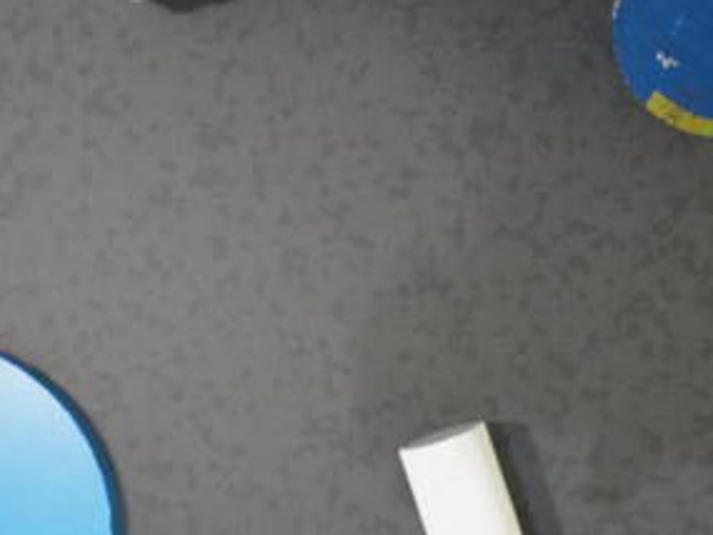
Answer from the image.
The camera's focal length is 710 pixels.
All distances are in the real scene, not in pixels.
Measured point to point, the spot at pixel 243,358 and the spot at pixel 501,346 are 65 mm apart.
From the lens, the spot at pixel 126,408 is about 192 mm away.
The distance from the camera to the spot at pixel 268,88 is 190 mm.
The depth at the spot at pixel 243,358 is 187 mm.
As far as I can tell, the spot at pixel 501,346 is 173 mm from the camera.
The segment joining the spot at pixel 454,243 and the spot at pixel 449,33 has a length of 52 mm.
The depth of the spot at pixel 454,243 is 177 mm.
